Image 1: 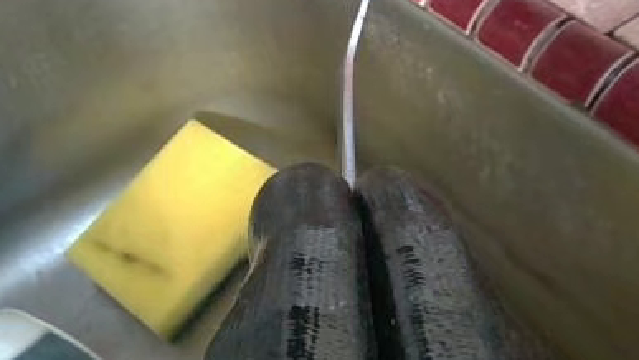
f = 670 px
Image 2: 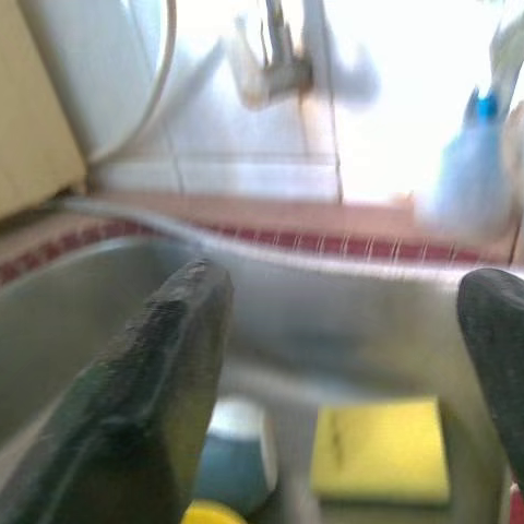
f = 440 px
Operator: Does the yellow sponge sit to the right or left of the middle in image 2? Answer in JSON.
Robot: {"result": "right"}
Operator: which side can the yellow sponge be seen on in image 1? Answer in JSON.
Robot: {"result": "left"}
